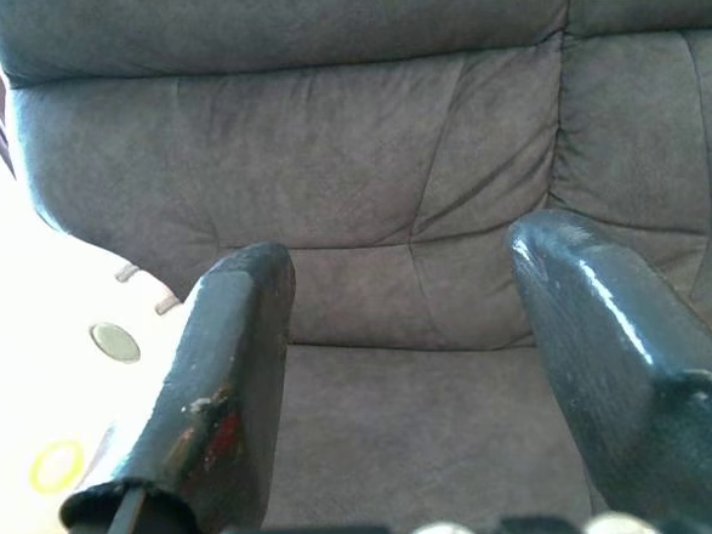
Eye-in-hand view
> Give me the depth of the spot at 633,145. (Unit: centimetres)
It's about 46.8 centimetres away.
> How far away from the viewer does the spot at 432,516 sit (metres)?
Approximately 0.383 metres.
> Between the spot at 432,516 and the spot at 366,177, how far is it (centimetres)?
About 32.4 centimetres.
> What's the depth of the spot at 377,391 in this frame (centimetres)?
50.8 centimetres.
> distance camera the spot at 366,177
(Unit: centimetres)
52.0 centimetres or so.
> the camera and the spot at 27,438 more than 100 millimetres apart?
Yes.
